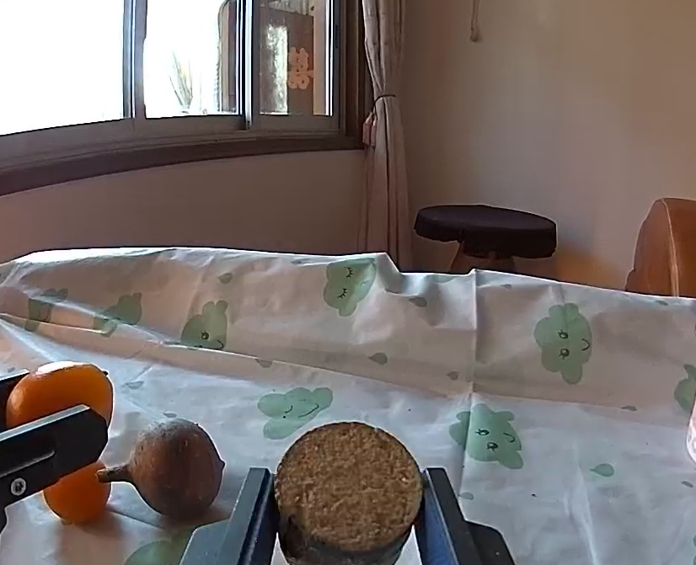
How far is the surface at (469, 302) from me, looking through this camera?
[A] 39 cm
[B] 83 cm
[A] 39 cm

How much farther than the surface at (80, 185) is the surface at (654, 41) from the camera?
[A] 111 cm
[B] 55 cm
[B] 55 cm

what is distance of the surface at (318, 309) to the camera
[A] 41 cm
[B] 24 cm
[A] 41 cm

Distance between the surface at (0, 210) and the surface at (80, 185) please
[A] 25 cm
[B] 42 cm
[A] 25 cm

